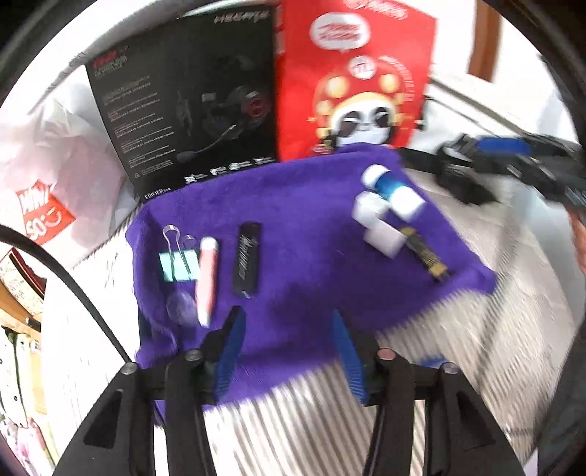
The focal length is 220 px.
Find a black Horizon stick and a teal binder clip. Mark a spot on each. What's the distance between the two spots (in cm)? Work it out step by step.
Black Horizon stick: pixel (247, 259), depth ≈ 20.7 cm
Teal binder clip: pixel (178, 266), depth ≈ 20.0 cm
Difference in the image plane ≈ 6.9 cm
Depth difference = 20.7 - 20.0 = 0.7 cm
Total distance = √(difference in the image plane² + depth difference²) = √(6.9² + 0.7²) = 6.9 cm
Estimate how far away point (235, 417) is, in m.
0.142
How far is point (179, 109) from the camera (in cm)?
19.0
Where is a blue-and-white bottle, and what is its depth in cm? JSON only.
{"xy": [394, 187], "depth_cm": 23.5}
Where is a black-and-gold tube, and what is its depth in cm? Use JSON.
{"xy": [427, 253], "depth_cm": 21.0}
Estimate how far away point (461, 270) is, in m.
0.176
